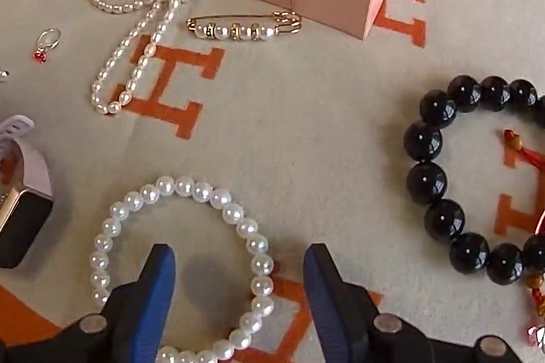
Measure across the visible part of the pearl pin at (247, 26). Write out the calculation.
Real span ≈ 5.1 cm
Edge pixels: (189, 30), (301, 24)
Span in the image = √((301 - 189)² + (30 - 24)²) = 112 px
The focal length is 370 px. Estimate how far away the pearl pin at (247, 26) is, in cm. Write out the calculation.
Distance = focal length × real span / span in the image = 370 × 5.1 / 112 = 16.8 cm
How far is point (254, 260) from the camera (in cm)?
12.5
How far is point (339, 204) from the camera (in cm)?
13.1
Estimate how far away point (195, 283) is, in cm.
13.1
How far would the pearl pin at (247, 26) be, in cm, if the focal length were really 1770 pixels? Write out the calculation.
Distance = focal length × real span / span in the image = 1770 × 5.1 / 112 = 80.6 cm
